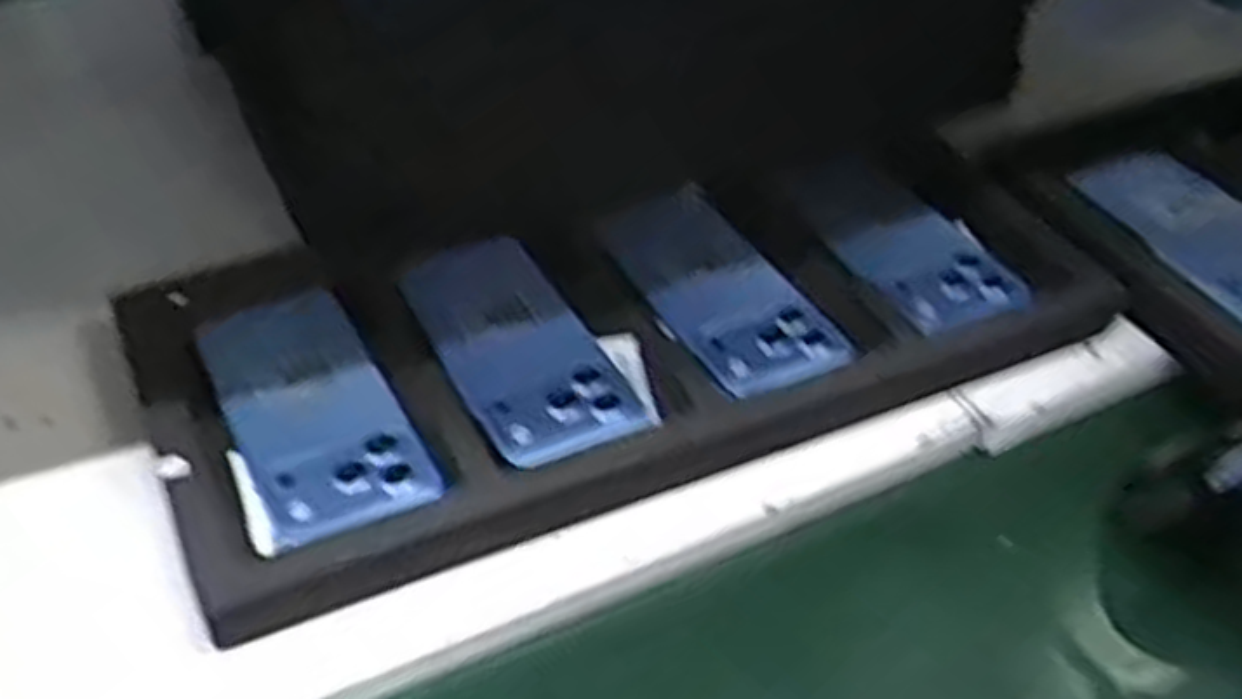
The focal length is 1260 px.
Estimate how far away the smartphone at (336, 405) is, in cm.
60.1
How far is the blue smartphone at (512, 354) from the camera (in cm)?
62.5
